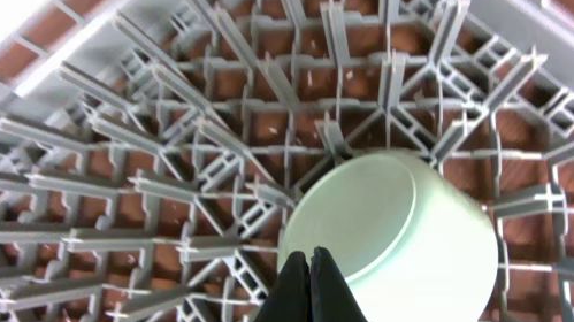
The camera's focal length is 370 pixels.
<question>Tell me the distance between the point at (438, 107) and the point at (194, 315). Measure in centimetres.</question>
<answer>23.3 centimetres</answer>
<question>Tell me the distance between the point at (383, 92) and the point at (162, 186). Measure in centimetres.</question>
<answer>15.9 centimetres</answer>
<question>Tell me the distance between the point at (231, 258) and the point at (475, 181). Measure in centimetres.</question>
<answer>18.8 centimetres</answer>
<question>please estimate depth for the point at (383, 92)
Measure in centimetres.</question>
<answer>25.1 centimetres</answer>
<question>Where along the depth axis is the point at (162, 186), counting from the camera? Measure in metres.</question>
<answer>0.245 metres</answer>
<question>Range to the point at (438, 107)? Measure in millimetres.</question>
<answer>263 millimetres</answer>
